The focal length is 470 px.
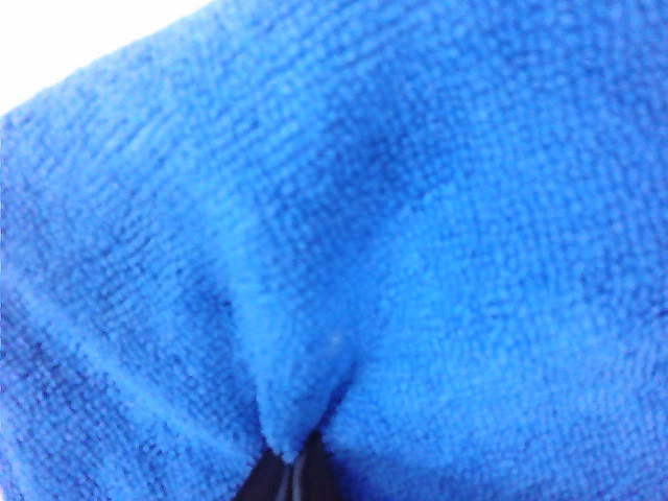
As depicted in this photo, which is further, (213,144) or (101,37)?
(101,37)

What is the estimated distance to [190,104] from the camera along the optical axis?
7.8 cm

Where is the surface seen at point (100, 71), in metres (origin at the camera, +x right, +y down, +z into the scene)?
(-0.040, -0.030, 0.079)

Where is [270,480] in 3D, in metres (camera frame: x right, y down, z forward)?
(-0.012, 0.039, 0.079)

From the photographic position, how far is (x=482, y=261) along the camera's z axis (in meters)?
0.08

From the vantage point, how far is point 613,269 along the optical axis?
0.08m

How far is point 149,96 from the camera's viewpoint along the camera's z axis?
78mm

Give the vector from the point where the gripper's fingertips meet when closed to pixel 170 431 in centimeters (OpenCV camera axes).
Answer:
(-2.7, 0.2, 0.5)

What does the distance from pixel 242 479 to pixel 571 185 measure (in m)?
0.08

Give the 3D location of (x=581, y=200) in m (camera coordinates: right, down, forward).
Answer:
(0.039, -0.008, 0.078)

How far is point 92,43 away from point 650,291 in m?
0.12

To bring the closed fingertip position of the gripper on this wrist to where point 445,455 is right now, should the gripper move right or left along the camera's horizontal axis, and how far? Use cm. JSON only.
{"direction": "right", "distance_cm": 2.9}

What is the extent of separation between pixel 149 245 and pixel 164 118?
24mm

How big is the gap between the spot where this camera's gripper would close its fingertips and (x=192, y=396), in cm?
2.2

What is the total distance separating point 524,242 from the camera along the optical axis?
3.14 inches

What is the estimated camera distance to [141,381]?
98 mm

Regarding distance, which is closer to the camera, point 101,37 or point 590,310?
point 590,310

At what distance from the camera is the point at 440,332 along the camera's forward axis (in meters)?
0.09

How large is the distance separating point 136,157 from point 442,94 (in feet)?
0.17

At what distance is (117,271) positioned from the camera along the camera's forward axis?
9.1 cm

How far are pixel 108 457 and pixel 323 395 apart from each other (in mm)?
53

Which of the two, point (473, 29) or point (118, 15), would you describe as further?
point (118, 15)

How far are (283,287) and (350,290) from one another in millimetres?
12

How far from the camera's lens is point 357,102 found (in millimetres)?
75
